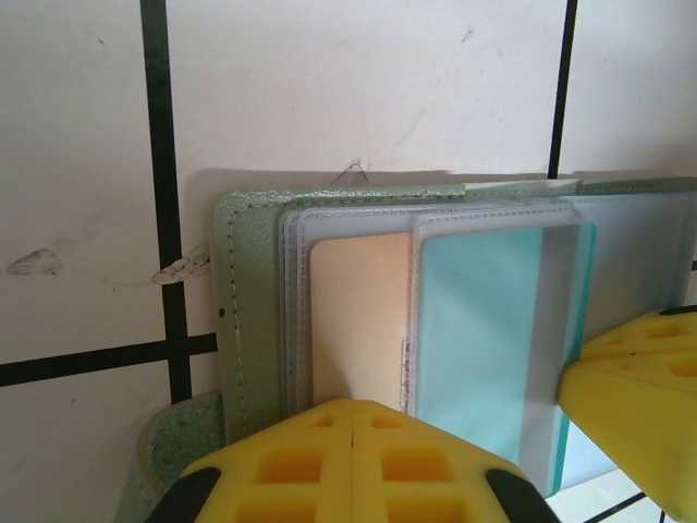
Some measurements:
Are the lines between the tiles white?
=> No, they're black.
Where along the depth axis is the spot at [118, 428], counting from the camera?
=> 3.2 inches
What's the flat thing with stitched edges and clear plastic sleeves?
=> It looks like an open card holder or wallet.
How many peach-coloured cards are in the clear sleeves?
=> There is one peach-coloured card.
